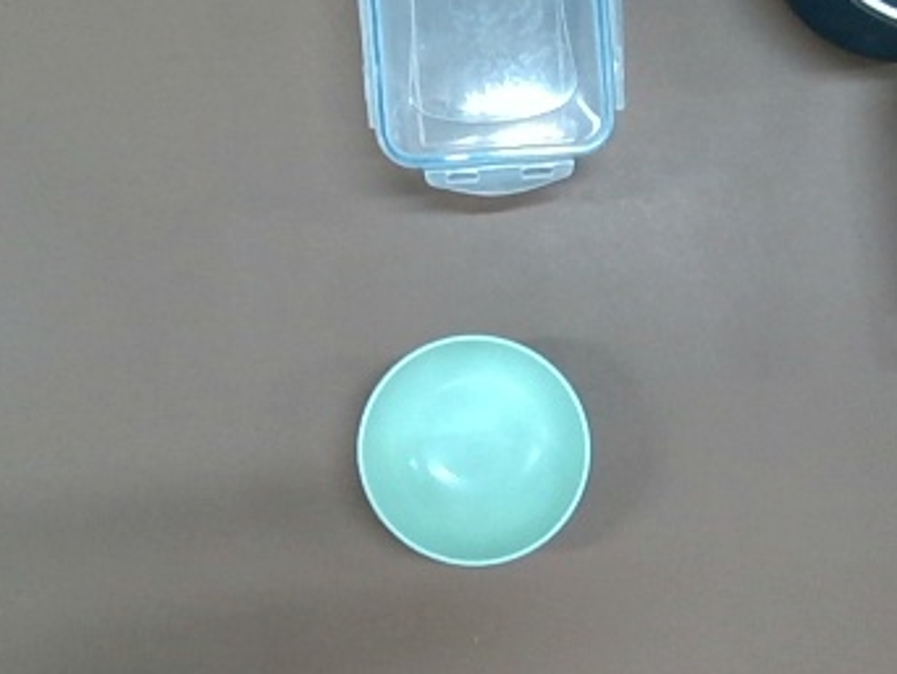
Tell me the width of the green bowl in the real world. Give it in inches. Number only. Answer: 5.4
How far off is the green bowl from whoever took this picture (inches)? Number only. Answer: 24.9
